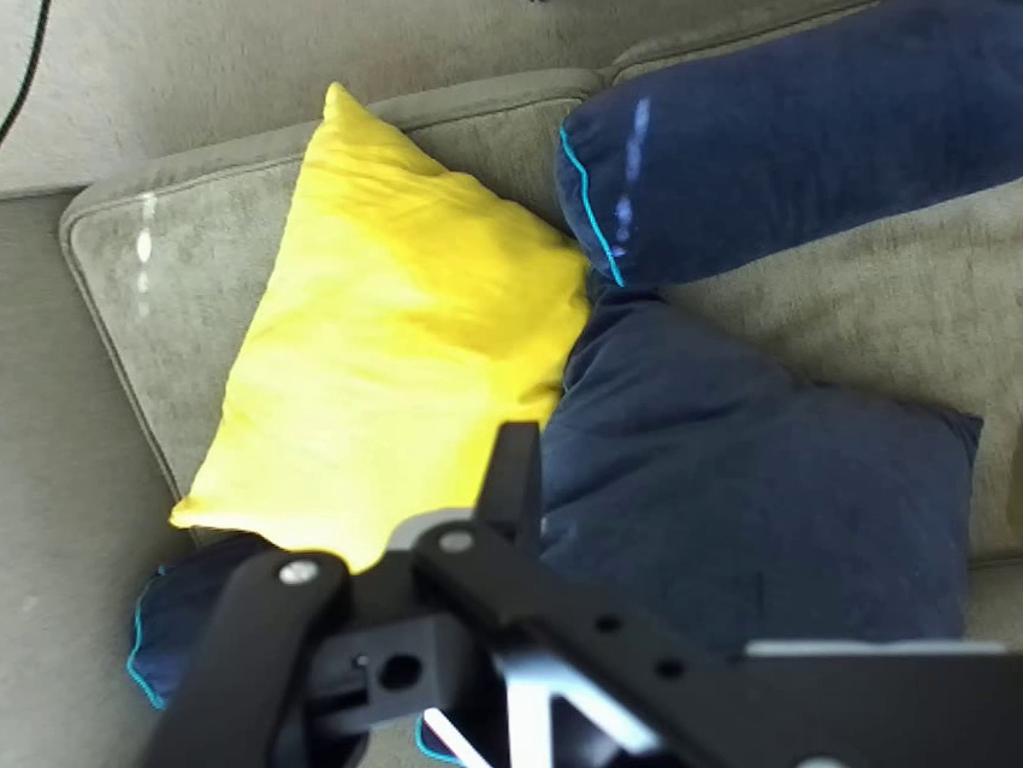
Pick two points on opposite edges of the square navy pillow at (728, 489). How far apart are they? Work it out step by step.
True size ≈ 35.9 cm
Opposite edges: (551, 421), (965, 581)
Size in pixels = √((965 - 551)² + (581 - 421)²) = 444 px
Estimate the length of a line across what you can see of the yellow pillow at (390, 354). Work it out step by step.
True size ≈ 28.6 cm
Opposite edges: (259, 306), (549, 413)
Size in pixels = √((549 - 259)² + (413 - 306)²) = 309 px
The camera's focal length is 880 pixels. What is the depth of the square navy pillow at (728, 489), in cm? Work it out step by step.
Depth = focal length · true size / size in pixels = 880 · 35.9 / 444 = 71.2 cm
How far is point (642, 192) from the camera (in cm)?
69.2
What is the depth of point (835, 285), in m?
0.846
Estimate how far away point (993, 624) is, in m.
0.849
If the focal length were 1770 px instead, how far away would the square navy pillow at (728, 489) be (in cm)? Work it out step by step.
Depth = focal length · true size / size in pixels = 1770 · 35.9 / 444 = 143.1 cm
